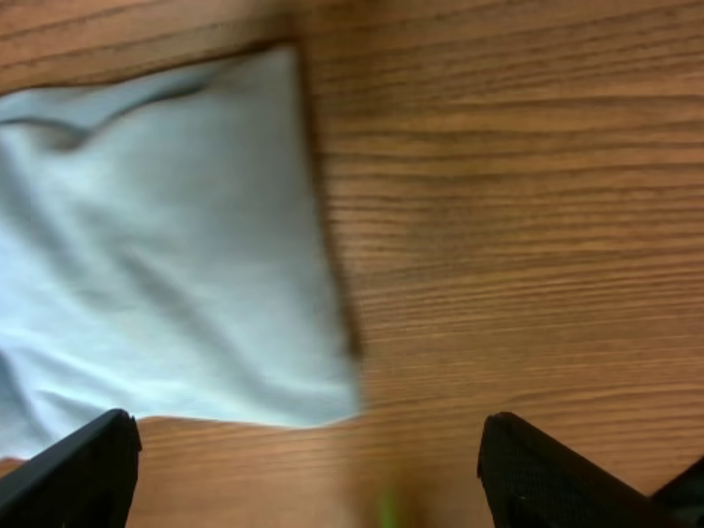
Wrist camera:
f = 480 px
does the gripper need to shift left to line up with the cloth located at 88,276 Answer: Yes
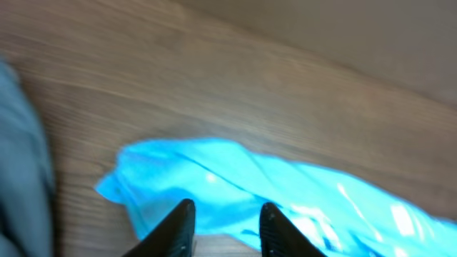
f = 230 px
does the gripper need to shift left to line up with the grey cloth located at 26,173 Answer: Yes
